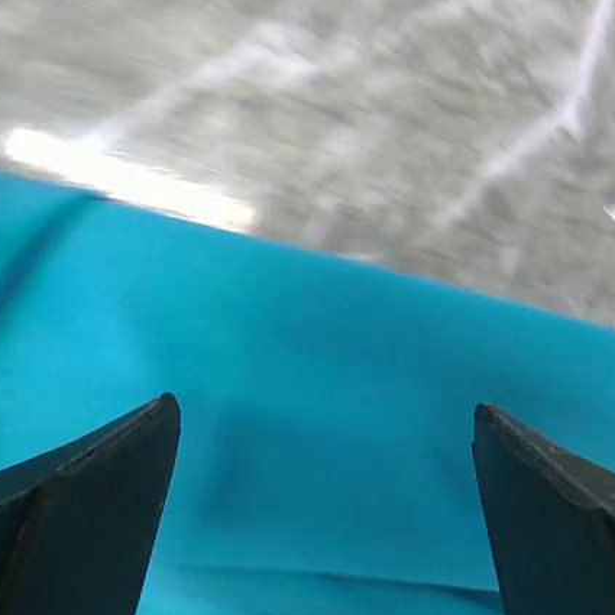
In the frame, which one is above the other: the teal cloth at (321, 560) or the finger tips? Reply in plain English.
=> The finger tips appear above the teal cloth at (321, 560) in the frame.
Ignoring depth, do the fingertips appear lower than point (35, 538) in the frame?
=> No.
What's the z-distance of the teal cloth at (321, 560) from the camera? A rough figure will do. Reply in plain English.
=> Maybe 19 cm.
